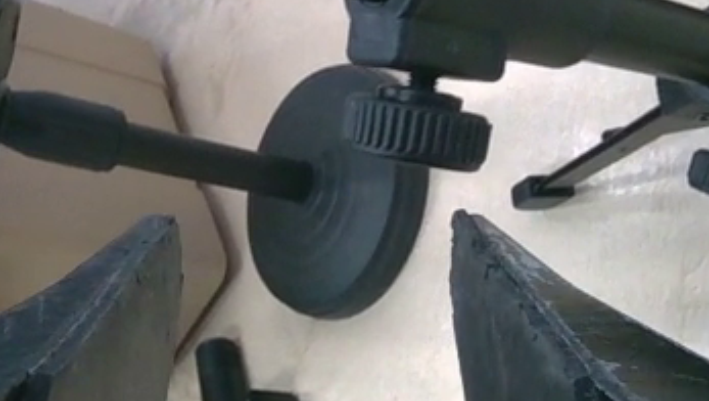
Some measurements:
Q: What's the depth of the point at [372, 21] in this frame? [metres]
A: 0.124 m
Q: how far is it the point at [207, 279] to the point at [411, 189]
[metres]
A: 0.136 m
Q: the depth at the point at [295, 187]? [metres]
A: 0.370 m
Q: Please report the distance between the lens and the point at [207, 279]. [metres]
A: 0.433 m
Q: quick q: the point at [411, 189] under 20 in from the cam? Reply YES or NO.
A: YES
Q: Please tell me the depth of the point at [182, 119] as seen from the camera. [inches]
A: 20.5 in
